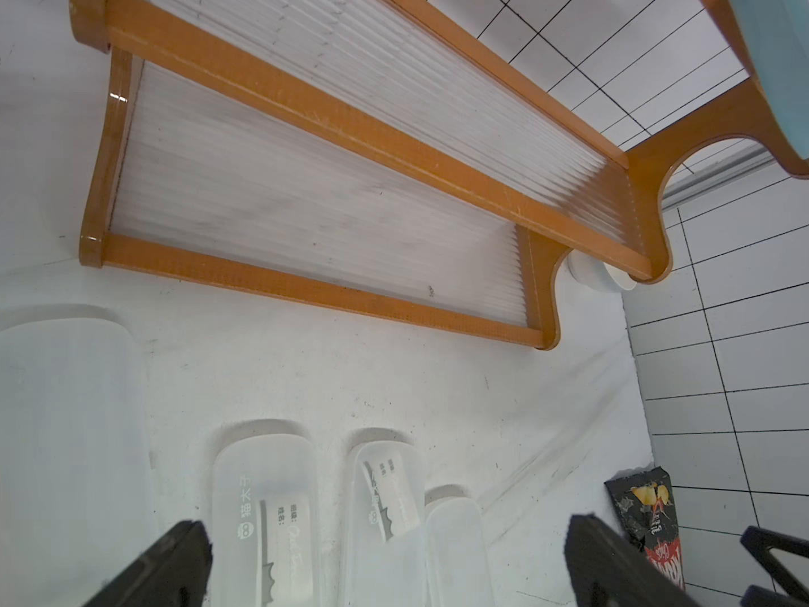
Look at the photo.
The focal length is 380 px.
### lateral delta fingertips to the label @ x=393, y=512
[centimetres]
right 1.8 centimetres

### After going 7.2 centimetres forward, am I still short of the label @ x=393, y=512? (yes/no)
yes

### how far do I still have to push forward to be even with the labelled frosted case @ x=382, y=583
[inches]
5.1 inches

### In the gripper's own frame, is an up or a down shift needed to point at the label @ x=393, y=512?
down

